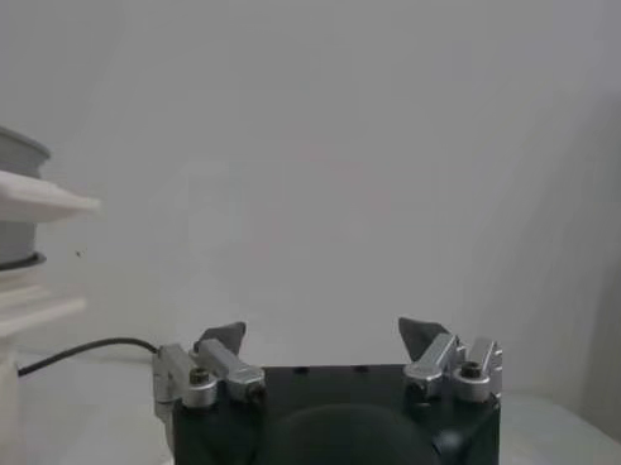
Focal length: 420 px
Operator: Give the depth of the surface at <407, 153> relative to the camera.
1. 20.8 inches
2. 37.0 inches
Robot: 1. 20.8 inches
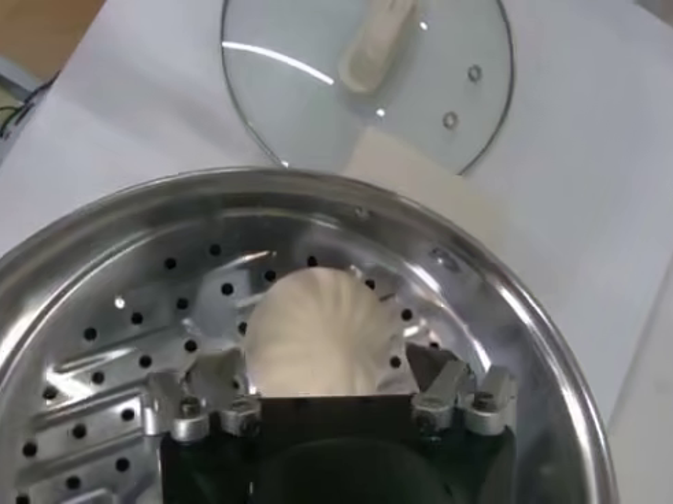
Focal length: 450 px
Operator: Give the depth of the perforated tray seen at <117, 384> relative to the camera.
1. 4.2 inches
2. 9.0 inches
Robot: 2. 9.0 inches
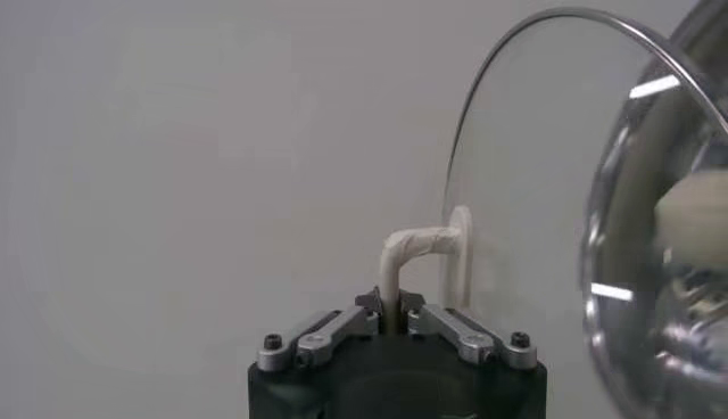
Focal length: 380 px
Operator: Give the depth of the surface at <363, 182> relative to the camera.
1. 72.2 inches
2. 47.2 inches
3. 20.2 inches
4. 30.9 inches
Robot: 3. 20.2 inches
